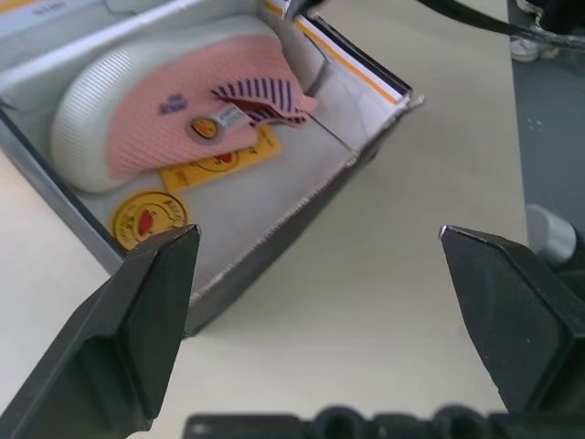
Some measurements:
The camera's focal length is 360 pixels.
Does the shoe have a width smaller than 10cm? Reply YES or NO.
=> YES
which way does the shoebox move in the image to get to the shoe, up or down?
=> up
